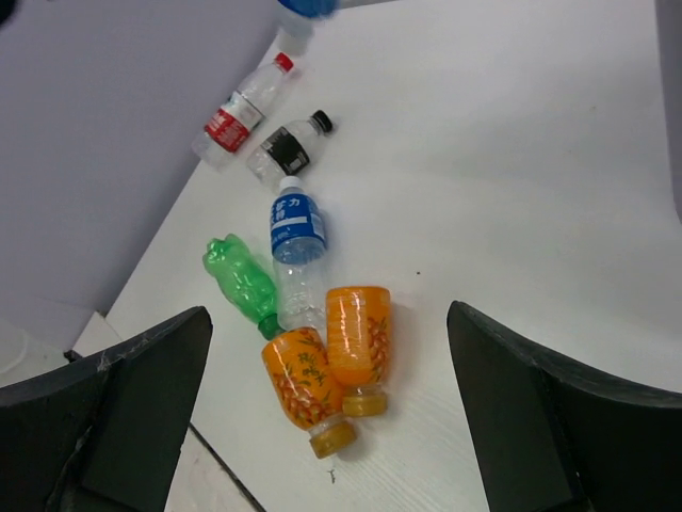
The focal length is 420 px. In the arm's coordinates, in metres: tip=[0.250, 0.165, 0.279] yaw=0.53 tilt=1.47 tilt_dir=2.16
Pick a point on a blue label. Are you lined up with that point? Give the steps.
Blue label: pixel (294, 216)
Spot straight below the gripper: (513, 432)
Offset right in the picture ≈ -0.180 m
Offset up in the picture ≈ 0.250 m
Picture right, in the arm's axes = (cos(yaw), sin(yaw)) = (cos(0.53), sin(0.53)) = (0.863, 0.506)
Picture up, in the arm's axes = (-sin(yaw), cos(yaw)) = (-0.506, 0.863)
Move = offset right * picture right + offset up * picture up = -0.180 * (0.863, 0.506) + 0.250 * (-0.506, 0.863) = (-0.282, 0.125) m
Goal = tip + move = (0.250, 0.165) + (-0.282, 0.125) = (-0.032, 0.290) m
Distance to move = sqrt((-0.282)^2 + 0.125^2) = 0.308 m
Lined up (within 0.02 m)? 0.308 >= 0.02, so no
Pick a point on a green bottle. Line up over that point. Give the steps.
Green bottle: pixel (245, 283)
Spot straight below the gripper: (513, 432)
Offset right in the picture ≈ -0.264 m
Offset up in the picture ≈ 0.193 m
Picture right, in the arm's axes = (cos(yaw), sin(yaw)) = (cos(0.53), sin(0.53)) = (0.863, 0.506)
Picture up, in the arm's axes = (-sin(yaw), cos(yaw)) = (-0.506, 0.863)
Move = offset right * picture right + offset up * picture up = -0.264 * (0.863, 0.506) + 0.193 * (-0.506, 0.863) = (-0.325, 0.033) m
Goal = tip + move = (0.250, 0.165) + (-0.325, 0.033) = (-0.075, 0.198) m
Distance to move = sqrt((-0.325)^2 + 0.033^2) = 0.327 m
Lined up before the move (within 0.02 m)? 0.327 >= 0.02, so no
